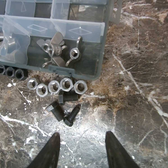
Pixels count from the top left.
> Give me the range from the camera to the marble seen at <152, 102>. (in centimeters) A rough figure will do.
Around 16 cm.
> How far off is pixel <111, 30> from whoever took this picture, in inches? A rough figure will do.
Around 7 in.
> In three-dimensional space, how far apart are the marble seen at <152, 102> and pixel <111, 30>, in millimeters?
Around 136 mm.
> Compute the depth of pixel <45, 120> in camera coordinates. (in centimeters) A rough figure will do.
Around 19 cm.
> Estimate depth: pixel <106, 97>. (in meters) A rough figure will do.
Around 0.17 m.
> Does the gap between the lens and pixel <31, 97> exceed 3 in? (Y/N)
Y.
